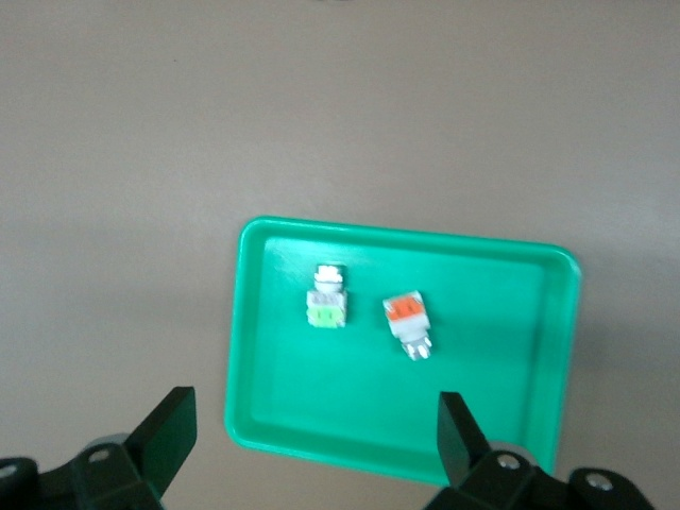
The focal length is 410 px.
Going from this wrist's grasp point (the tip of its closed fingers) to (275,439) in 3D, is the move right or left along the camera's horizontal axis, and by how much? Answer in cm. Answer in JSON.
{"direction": "left", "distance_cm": 6.4}

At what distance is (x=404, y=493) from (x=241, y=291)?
280 millimetres

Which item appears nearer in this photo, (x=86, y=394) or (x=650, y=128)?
(x=650, y=128)

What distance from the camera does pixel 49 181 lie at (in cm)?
48.8

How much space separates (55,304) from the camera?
496 millimetres

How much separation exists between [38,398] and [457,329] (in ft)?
1.680

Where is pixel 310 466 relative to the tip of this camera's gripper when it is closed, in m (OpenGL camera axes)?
(-0.026, -0.170, -0.294)

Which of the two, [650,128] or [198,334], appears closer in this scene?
[650,128]

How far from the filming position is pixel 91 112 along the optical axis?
47.5 cm

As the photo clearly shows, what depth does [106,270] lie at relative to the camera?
0.483m

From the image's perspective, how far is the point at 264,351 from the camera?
459 millimetres

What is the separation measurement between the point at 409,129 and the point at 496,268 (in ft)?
0.548

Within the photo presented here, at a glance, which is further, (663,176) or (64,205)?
(64,205)

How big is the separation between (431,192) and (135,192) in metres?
0.334

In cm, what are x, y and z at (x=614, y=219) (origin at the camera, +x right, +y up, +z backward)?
(26.3, 3.9, -39.7)

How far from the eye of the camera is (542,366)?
40.4 cm

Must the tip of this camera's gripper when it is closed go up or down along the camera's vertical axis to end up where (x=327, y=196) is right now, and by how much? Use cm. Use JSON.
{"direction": "up", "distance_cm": 13.0}

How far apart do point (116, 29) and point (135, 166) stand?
157 millimetres

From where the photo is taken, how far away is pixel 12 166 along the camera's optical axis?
1.621 feet

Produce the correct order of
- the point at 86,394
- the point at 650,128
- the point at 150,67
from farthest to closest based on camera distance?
the point at 86,394 → the point at 150,67 → the point at 650,128

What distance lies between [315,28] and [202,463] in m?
0.504

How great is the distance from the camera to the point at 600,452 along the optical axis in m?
0.411

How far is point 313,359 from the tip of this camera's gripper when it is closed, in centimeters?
29.1

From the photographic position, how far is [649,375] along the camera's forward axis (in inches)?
15.76

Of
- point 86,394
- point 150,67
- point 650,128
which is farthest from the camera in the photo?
point 86,394

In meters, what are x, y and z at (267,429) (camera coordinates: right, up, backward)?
(-0.085, -0.190, -0.458)

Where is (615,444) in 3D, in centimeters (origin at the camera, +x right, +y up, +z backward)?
(27.3, -18.6, -40.9)
